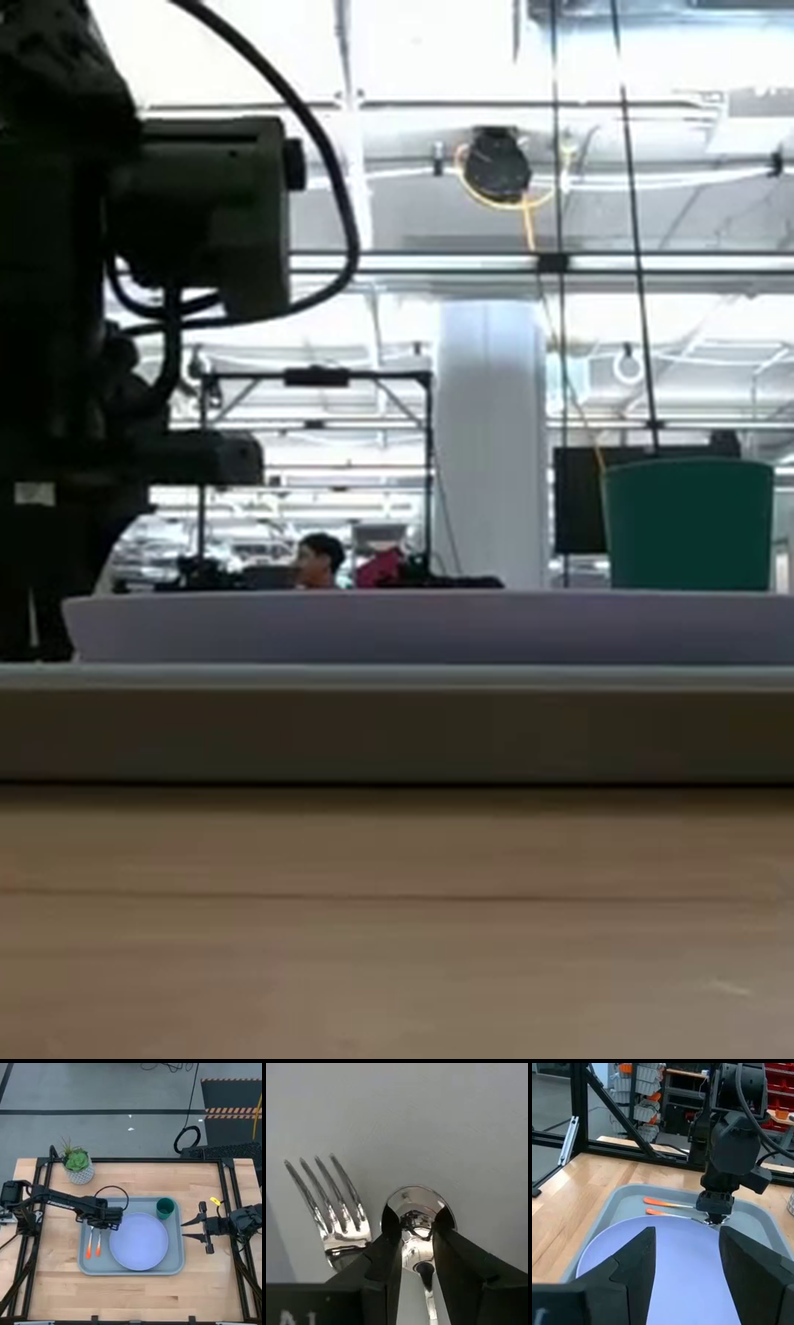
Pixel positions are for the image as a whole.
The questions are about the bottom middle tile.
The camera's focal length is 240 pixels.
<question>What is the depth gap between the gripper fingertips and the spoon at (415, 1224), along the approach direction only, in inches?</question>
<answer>About 0.3 in.</answer>
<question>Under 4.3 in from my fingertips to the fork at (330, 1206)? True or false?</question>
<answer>True.</answer>
